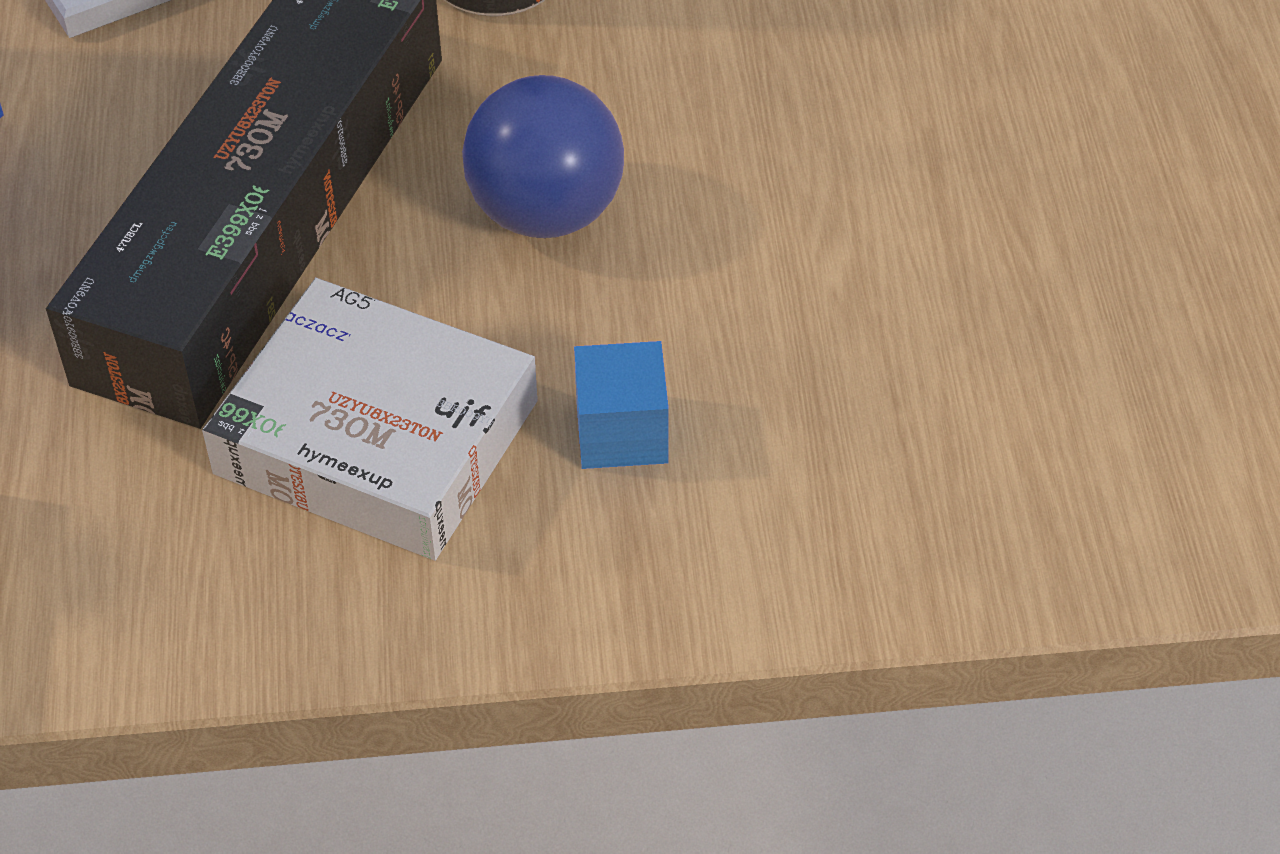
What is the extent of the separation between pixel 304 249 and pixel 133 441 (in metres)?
0.094

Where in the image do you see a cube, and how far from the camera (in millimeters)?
[622,404], 769 millimeters

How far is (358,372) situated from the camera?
2.570ft

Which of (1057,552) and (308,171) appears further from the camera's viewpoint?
(308,171)

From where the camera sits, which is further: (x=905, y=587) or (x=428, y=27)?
(x=428, y=27)

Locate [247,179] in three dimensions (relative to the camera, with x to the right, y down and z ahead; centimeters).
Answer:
(-13.4, -8.4, 81.5)

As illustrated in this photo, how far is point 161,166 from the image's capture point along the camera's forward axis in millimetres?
819

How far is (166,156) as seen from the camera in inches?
32.36

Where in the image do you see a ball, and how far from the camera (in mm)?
(543, 156), 811 mm

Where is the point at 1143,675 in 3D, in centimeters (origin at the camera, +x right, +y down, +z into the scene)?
(16.0, 7.9, 76.1)

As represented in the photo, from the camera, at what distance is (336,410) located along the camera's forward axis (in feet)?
2.537

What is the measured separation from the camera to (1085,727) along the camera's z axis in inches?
71.92

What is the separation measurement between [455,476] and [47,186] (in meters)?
0.220

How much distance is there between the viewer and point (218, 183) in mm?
814

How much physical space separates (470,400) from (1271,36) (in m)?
0.358

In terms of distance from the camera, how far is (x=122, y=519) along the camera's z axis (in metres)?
0.778

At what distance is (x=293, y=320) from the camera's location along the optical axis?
0.797 meters

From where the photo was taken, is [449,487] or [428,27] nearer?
[449,487]

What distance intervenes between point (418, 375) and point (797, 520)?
132mm
